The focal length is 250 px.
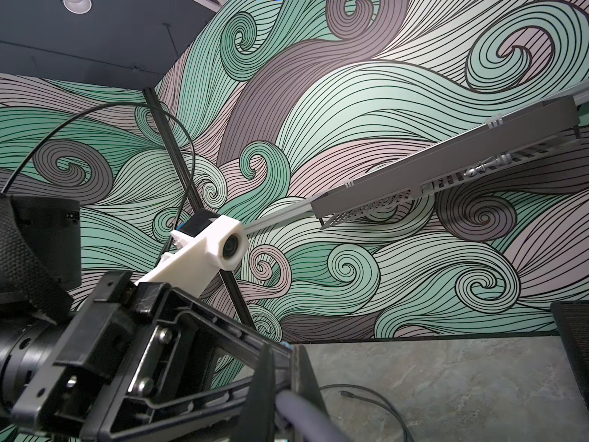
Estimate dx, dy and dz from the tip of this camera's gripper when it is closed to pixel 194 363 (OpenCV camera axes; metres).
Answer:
(-0.052, 0.025, 0.042)

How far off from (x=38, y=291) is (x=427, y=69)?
0.64m

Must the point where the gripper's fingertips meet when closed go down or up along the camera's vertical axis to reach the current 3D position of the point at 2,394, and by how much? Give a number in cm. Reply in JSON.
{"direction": "down", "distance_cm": 3.8}

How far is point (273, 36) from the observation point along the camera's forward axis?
0.62 metres

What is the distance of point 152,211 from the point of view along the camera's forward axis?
746 mm

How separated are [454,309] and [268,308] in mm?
537

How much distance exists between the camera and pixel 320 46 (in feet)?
1.90

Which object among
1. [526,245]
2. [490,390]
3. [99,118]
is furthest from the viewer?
[99,118]

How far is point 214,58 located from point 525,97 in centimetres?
72.7

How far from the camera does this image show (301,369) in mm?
80

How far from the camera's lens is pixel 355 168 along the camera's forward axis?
61.0 centimetres

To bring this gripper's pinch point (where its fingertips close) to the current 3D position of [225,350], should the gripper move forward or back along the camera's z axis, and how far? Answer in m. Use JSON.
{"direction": "forward", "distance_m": 0.044}

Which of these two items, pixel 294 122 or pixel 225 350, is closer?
pixel 225 350

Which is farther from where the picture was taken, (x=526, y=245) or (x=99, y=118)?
(x=99, y=118)

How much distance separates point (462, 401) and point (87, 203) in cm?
91.0

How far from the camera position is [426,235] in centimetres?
59.4

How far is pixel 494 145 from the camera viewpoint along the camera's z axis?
0.37 m

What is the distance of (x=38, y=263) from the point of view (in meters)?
0.13

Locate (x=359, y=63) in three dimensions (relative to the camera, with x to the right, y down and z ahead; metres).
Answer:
(0.141, -0.326, 0.557)

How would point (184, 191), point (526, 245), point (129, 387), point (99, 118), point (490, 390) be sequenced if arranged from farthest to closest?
point (184, 191) → point (99, 118) → point (526, 245) → point (490, 390) → point (129, 387)

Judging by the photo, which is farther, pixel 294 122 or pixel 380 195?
pixel 294 122

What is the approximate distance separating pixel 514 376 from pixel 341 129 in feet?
1.80

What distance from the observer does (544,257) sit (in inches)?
20.18

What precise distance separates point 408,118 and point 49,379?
2.035 feet

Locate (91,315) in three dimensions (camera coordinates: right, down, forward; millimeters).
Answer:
(-96, 42, 112)

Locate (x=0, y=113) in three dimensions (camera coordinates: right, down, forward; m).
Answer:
(-0.660, -0.224, 0.514)

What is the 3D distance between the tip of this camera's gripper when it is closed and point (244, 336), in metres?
0.04
